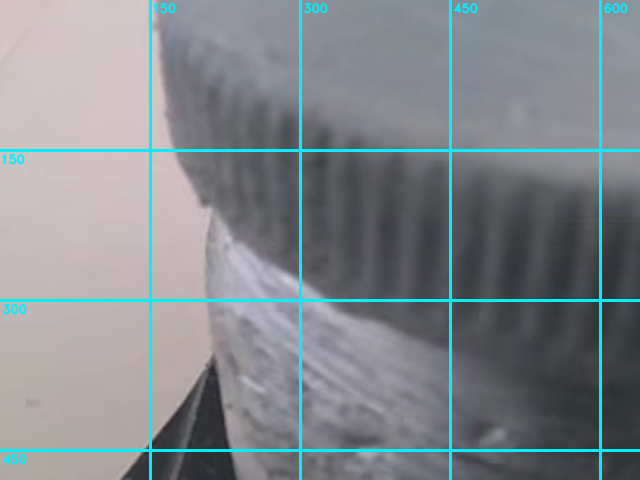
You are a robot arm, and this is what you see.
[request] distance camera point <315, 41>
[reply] Approx. 2.2 inches
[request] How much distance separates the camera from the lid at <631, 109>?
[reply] Approx. 2.0 inches
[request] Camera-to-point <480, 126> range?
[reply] Approx. 1.9 inches
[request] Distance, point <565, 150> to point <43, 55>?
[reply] Approx. 19.5 inches
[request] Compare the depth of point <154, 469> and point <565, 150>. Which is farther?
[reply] Point <154, 469>
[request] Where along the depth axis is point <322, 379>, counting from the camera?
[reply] Approx. 2.2 inches
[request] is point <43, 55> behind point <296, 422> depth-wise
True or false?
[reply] True
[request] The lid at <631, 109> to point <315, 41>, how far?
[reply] Approx. 0.7 inches
